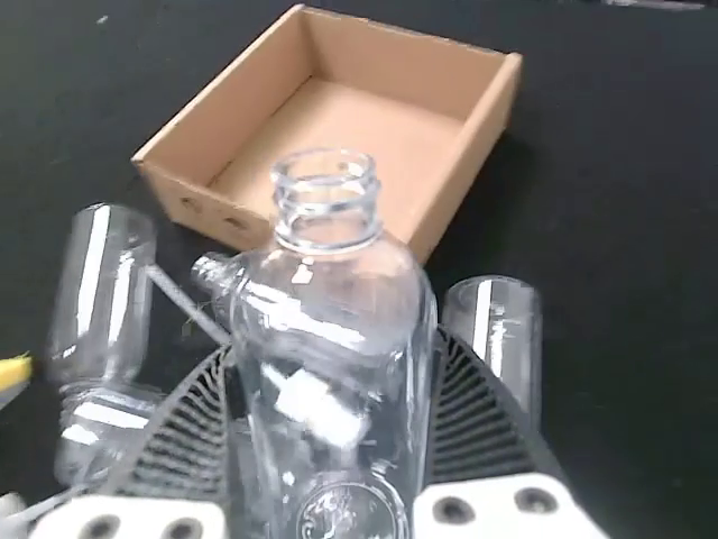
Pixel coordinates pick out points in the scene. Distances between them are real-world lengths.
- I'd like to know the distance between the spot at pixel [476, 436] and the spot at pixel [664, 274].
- About 201 millimetres.
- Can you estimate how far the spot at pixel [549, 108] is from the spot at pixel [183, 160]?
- About 215 millimetres.
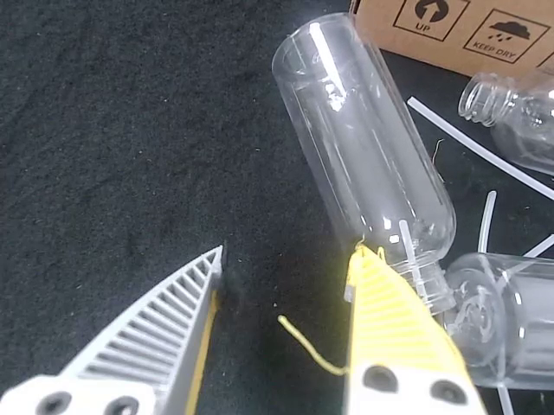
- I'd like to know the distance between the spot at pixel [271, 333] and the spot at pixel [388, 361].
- About 75 millimetres.
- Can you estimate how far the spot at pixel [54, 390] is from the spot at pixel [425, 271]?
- About 104 millimetres.
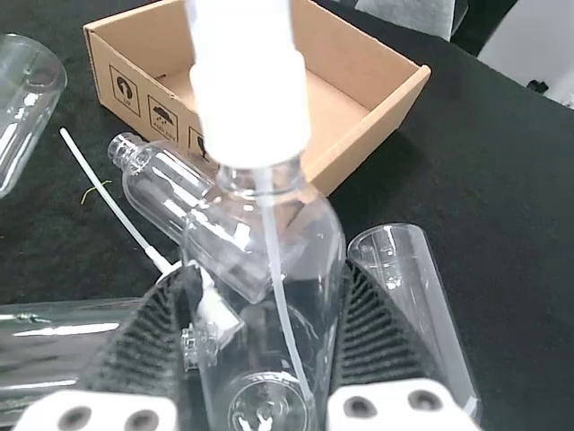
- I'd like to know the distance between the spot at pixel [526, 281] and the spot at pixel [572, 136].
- About 162 millimetres.
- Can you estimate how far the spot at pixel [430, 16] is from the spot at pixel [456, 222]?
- About 227 millimetres.
